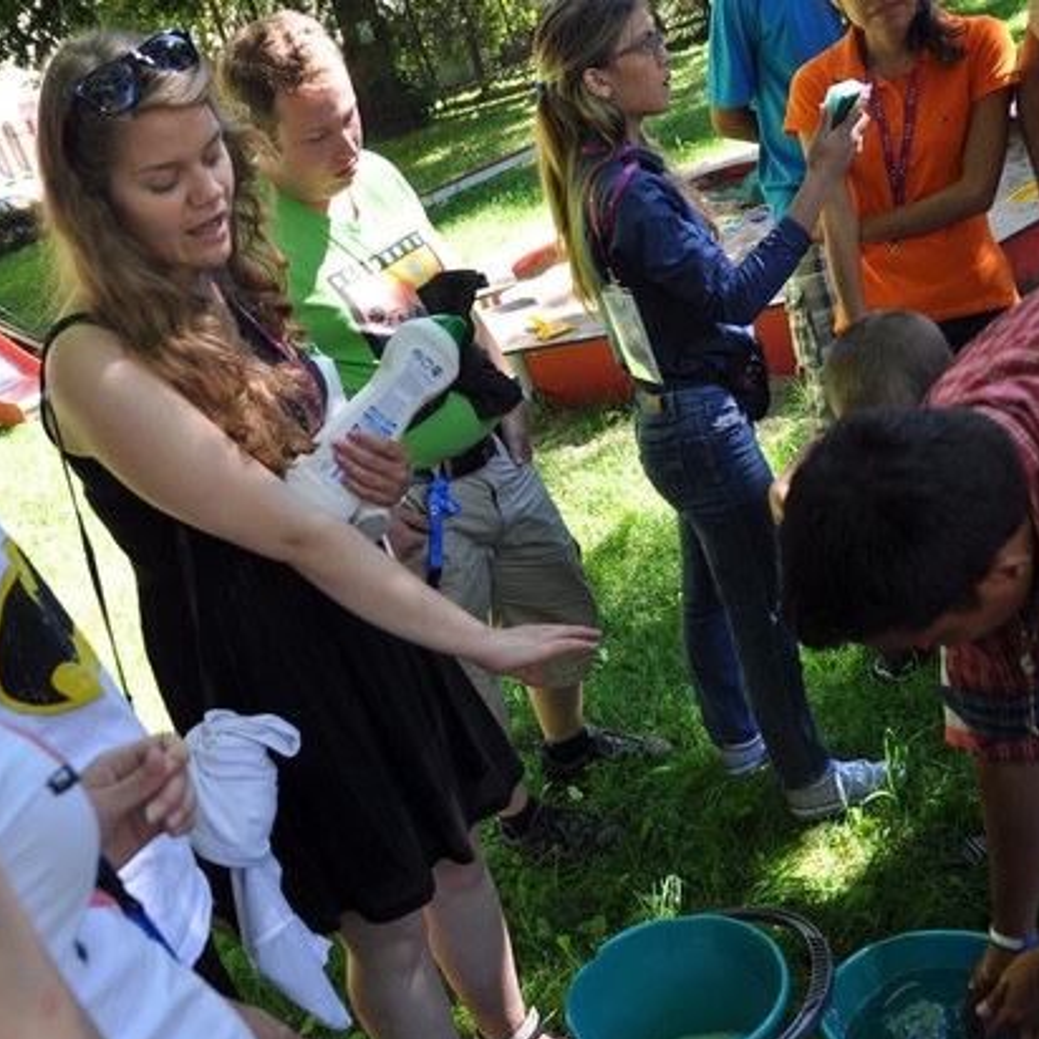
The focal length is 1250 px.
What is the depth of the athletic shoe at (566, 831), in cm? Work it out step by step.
Edges: (500, 817), (611, 847)
True size parallel to the image plane ≈ 26.6 cm
Apparent size = √((611 - 500)² + (847 - 817)²) = 115 px
Distance = focal length · true size / apparent size = 1250 · 26.6 / 115 = 289.1 cm
